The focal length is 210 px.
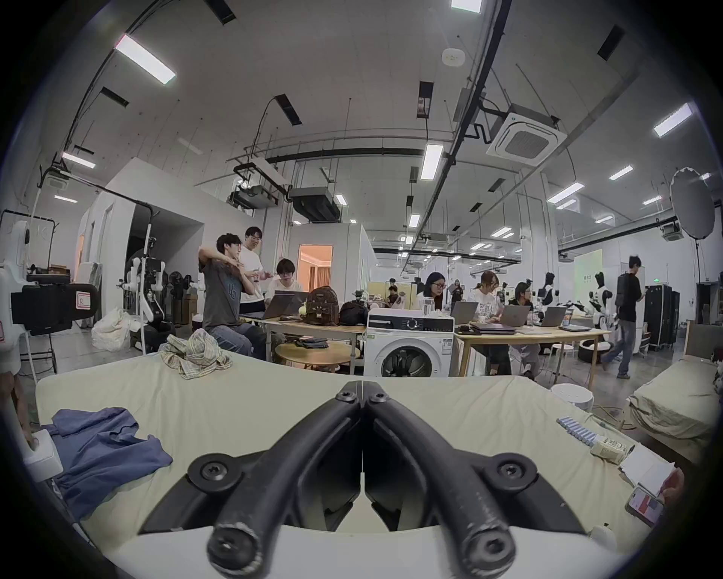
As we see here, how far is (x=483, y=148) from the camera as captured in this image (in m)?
4.419

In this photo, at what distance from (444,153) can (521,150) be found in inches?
62.68

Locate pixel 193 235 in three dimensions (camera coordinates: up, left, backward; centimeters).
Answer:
(130.7, 405.3, -402.2)

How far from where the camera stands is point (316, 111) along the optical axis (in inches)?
153.32

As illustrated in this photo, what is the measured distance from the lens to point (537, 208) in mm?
4726

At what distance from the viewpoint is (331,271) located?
6427 millimetres

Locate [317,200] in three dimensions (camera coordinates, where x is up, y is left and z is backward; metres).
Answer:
(2.346, 1.162, -5.247)

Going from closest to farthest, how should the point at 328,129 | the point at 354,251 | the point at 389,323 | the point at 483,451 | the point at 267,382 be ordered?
1. the point at 483,451
2. the point at 267,382
3. the point at 389,323
4. the point at 328,129
5. the point at 354,251

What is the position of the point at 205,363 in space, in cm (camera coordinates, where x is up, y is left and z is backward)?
(-32.7, 69.0, -75.0)

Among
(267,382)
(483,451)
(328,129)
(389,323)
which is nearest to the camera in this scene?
(483,451)

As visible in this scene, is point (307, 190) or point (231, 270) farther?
point (307, 190)

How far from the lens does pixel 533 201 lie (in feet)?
15.635

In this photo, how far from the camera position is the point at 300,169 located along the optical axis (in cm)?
593.9

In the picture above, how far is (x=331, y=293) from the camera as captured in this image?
1528 millimetres

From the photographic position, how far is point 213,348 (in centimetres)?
82.2

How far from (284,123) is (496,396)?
652.3 cm

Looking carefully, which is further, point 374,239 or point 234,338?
point 374,239

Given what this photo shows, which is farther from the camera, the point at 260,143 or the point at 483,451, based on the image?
the point at 260,143

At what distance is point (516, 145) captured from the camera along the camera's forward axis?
213.3cm

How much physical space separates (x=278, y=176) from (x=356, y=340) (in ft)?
14.303

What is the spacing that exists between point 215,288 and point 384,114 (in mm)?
5057

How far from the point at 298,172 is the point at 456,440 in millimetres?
7188

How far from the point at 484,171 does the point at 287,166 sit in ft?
20.020
